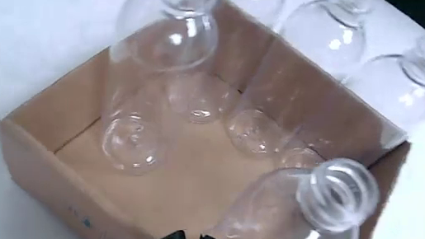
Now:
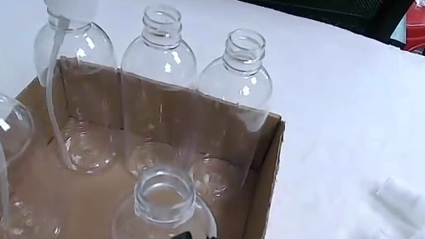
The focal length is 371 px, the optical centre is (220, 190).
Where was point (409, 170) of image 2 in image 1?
out of view
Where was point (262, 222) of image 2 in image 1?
[361, 237]
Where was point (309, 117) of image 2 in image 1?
[415, 144]
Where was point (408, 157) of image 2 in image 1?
out of view
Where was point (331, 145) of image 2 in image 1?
out of view
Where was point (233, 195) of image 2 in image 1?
hidden
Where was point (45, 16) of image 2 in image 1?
out of view
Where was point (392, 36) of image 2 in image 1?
out of view
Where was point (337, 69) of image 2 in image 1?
out of view
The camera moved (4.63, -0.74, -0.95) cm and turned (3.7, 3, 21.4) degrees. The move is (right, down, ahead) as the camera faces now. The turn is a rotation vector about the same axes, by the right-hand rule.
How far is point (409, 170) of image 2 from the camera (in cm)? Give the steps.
In image 1: out of view, so can't triangulate
Estimated depth ~ 32.0 cm
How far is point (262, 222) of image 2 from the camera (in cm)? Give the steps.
In image 1: (361, 237)
Lens distortion: small
With the camera's turn undone = (361, 237) rotated by (-3.7, -3, -21.4) degrees = (352, 209)
Disparity in x = 352 - 262 = 90 px
Pixels from centre = 352 - 220 = 132 px
Depth = (focal length * move right - pixels from centre * move ahead) / disparity = (371 * 4.63 - 132 * (-0.95)) / 90 = (1717.73 - (-125.4)) / 90 = 1843.13 / 90 = 20.5 cm
